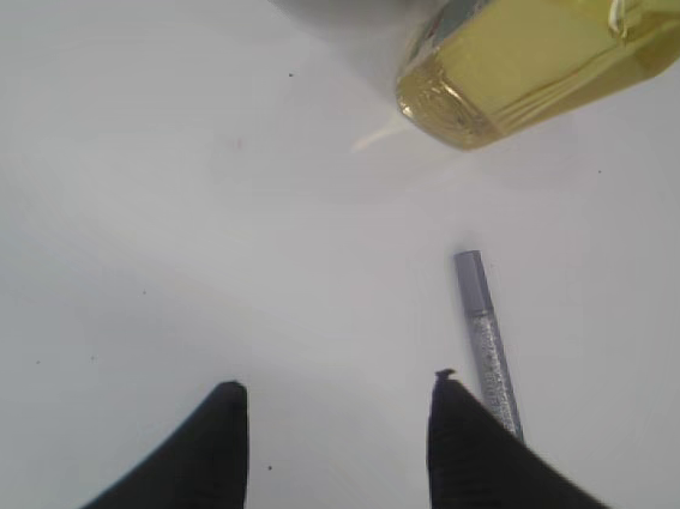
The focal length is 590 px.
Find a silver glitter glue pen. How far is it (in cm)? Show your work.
Location: (474, 286)
Edge pixels: (473, 351), (501, 344)
Size in pixels = √((501 − 473)² + (351 − 344)²) = 29 px
Physical size ≈ 1.4 cm
Distance from the camera = focal length × physical size ÷ size in pixels = 590 × 1.4 ÷ 29 = 28.5 cm
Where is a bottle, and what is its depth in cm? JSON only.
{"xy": [494, 66], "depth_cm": 23.0}
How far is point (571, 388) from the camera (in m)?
0.32
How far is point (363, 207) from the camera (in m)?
0.29
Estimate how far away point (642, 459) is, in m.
0.33
